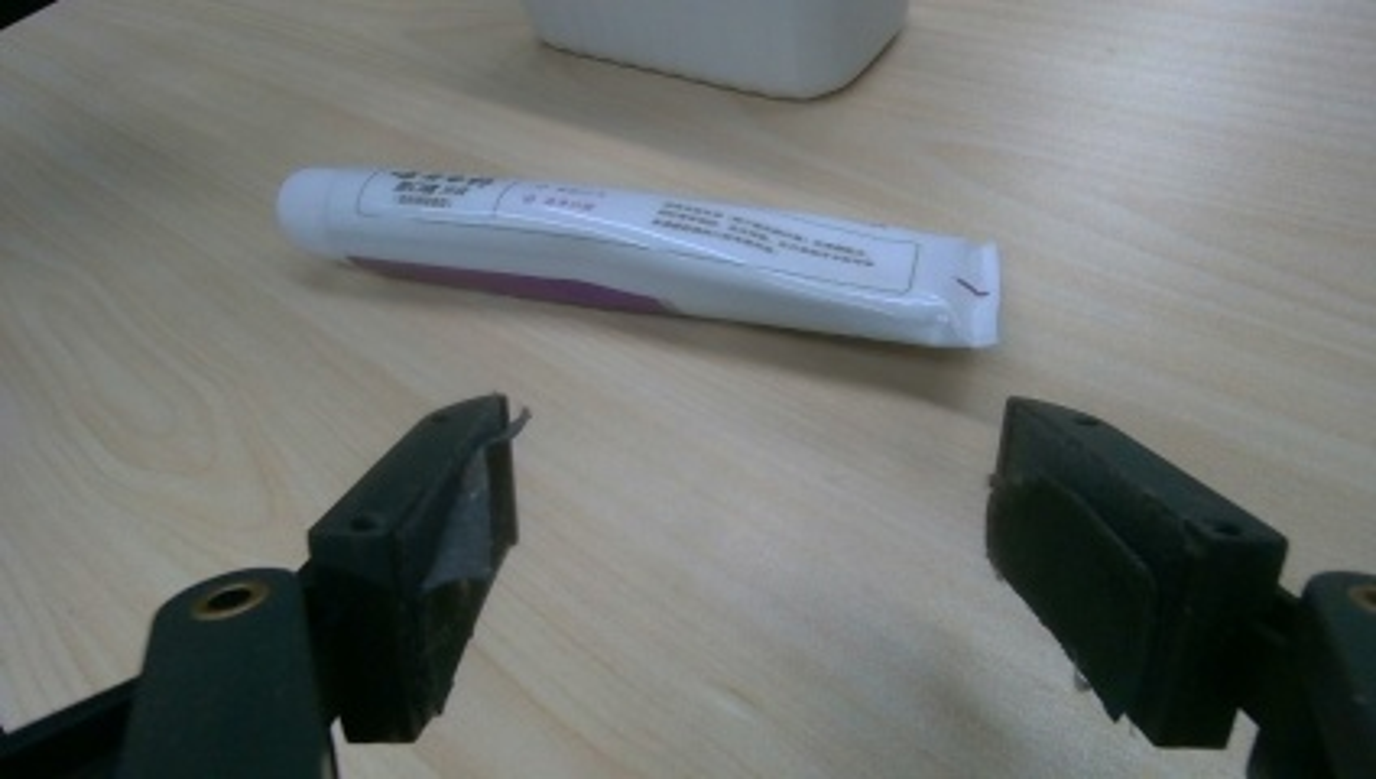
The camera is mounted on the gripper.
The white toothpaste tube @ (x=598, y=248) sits 17.4 cm from the camera.
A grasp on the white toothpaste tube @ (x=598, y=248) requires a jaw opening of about 2.9 cm.
